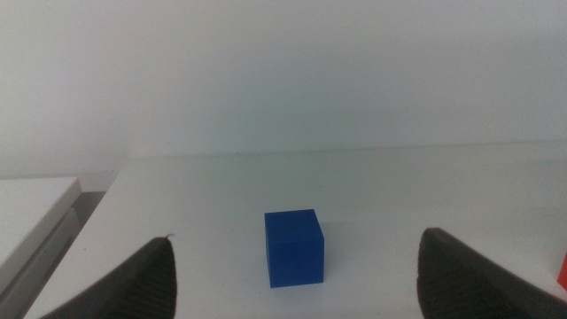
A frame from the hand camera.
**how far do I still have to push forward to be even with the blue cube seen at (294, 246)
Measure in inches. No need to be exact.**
8 in

